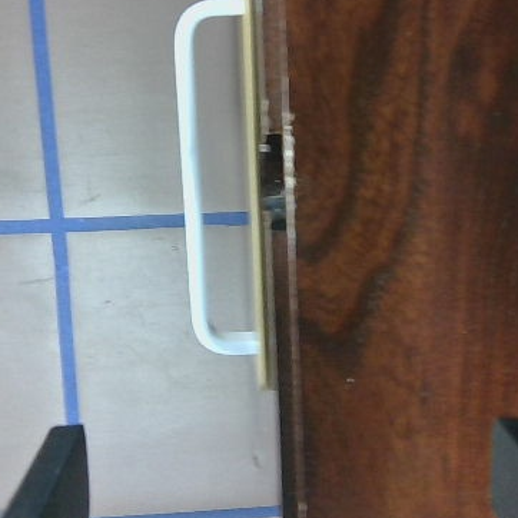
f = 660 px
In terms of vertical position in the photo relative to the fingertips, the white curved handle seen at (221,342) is further up.
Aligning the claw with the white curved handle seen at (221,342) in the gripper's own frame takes 2 cm to the left and 3 cm down.
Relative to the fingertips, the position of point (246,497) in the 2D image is lower.
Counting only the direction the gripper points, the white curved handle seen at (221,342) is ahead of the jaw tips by 16 cm.
